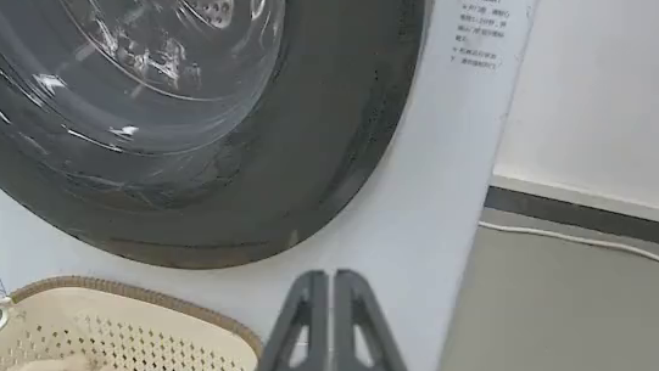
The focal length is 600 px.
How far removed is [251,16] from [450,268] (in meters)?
0.252

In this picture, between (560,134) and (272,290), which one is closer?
(272,290)

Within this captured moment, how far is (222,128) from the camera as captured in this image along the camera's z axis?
50.6 centimetres

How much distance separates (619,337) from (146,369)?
629 mm

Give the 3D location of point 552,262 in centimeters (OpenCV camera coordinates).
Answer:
(35.4, 12.2, 95.4)

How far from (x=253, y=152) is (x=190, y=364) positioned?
0.296m

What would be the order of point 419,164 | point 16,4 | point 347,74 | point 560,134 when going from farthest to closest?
point 560,134 > point 16,4 > point 419,164 > point 347,74

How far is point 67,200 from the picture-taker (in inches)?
21.12

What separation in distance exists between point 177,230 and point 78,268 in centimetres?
20.7

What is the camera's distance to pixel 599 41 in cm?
88.0

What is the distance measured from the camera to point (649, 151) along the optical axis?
928mm

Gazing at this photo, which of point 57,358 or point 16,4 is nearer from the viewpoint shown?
point 16,4

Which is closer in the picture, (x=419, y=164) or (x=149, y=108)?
(x=419, y=164)

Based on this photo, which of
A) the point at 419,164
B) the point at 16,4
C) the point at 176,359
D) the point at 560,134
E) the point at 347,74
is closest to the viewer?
the point at 347,74

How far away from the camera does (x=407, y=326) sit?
53.0 centimetres

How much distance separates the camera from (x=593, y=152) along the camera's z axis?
959 mm

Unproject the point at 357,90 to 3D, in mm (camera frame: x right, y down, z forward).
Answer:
(17, -59, 386)

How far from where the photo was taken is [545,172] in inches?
39.53

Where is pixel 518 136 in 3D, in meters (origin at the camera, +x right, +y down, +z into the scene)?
(0.303, -0.078, 0.988)

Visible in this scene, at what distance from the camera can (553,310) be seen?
860mm

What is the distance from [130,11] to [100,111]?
0.310 ft

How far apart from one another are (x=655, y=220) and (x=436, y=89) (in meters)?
0.730

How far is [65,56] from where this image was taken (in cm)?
55.8
